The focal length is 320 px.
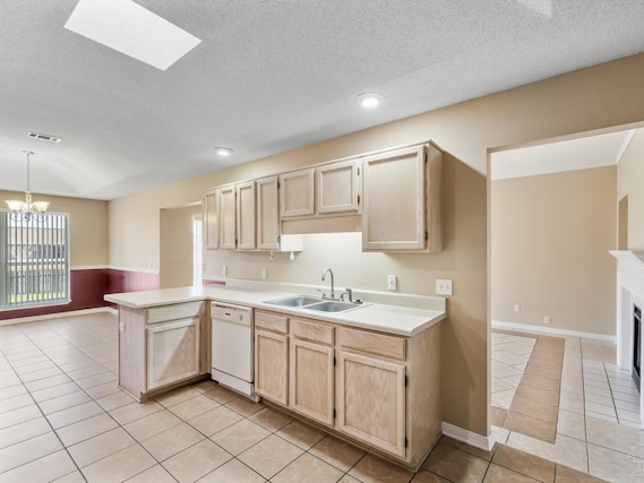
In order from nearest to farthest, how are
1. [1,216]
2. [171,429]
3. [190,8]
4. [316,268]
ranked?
[190,8] → [171,429] → [316,268] → [1,216]

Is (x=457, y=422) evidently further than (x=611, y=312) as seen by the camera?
No

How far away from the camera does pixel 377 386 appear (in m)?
2.13

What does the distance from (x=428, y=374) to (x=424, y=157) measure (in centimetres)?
153

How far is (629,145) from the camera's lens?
11.8ft

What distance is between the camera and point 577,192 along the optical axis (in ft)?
16.0

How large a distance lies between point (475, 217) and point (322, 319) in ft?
4.43

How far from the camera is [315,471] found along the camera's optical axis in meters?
2.06

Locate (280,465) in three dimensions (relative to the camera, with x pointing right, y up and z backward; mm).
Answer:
(-270, -1461, -2115)

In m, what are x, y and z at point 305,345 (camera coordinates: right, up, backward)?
(-0.13, -0.81, -2.52)

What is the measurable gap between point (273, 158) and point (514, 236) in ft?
14.1

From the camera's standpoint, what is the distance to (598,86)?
6.26 ft

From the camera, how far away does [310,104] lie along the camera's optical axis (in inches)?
98.1

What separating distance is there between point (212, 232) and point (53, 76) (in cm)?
217

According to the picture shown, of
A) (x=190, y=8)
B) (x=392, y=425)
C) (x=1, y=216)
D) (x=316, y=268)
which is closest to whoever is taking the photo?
(x=190, y=8)

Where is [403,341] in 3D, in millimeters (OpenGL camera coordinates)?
(513, -624, -2016)

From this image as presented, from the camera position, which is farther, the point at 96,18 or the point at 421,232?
the point at 421,232

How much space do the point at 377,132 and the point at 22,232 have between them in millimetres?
6936

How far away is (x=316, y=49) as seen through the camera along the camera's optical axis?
1.83 meters

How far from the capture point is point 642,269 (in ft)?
8.52

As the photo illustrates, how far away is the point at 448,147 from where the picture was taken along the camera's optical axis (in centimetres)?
246

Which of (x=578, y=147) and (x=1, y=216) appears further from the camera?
(x=1, y=216)

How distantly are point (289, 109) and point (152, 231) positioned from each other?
4298mm
